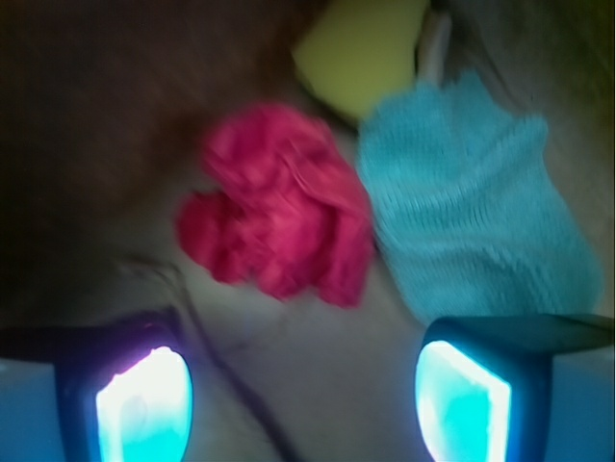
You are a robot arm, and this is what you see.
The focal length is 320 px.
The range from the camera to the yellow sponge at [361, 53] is 10.8 centimetres.
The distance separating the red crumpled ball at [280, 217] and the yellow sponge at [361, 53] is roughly 6.7 centimetres.
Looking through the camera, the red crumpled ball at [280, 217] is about 9.0 centimetres away.
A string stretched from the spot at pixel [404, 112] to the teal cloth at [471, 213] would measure 4.2 centimetres.
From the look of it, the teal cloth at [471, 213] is 10.9 centimetres from the camera.
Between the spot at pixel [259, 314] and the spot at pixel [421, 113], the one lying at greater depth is the spot at pixel [259, 314].
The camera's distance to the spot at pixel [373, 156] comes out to 11.8 centimetres.
